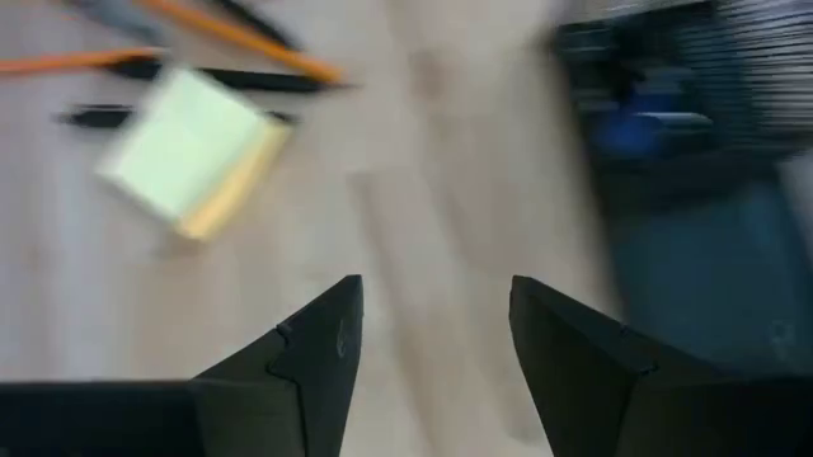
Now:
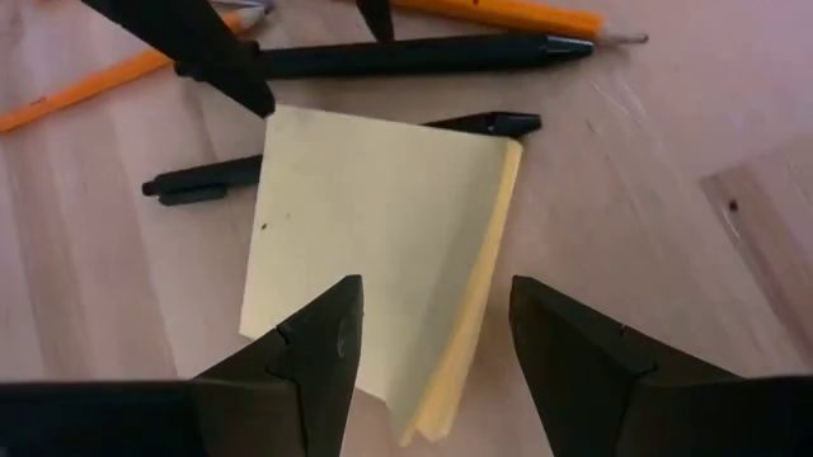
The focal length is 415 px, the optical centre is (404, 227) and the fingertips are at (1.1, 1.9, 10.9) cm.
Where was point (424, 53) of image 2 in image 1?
[255, 79]
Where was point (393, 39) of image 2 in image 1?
[244, 70]
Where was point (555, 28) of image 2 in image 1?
[320, 77]
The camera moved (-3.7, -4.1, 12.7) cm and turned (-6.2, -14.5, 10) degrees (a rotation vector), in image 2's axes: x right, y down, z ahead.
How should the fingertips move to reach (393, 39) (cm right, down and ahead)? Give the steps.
Same point in image 1: (244, 70)
Lens distortion: too large to triangulate
Estimated depth ≈ 12.4 cm
Right of the camera = (x − centre x) × depth / focal length = (393 − 404) × 12.4 / 415 = -0.3 cm
Down from the camera = (y − centre y) × depth / focal length = (39 − 227) × 12.4 / 415 = -5.6 cm
From the fingertips = (right, down, depth) − fingertips = (-0.3, -5.6, 12.4) − (1.1, 1.9, 10.9) = (-1.4, -7.5, 1.5) cm
Between the fingers? no
